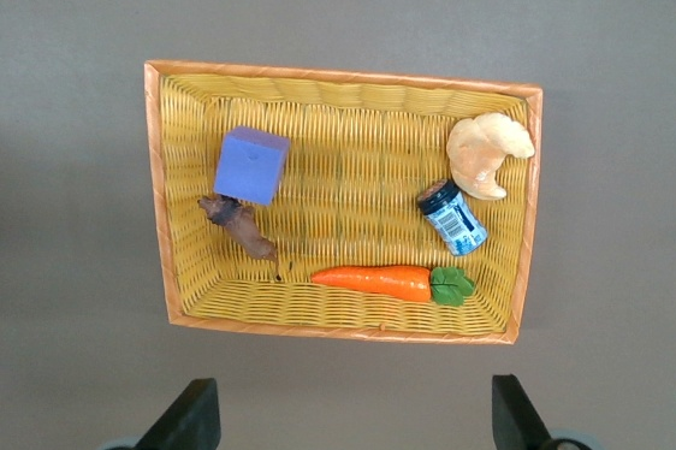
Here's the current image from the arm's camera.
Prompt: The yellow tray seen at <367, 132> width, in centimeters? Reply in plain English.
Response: The real-world width of the yellow tray seen at <367, 132> is close to 39.6 cm.

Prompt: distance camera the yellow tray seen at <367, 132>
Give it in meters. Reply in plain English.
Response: From the viewpoint of this photo, the yellow tray seen at <367, 132> is 0.525 m away.

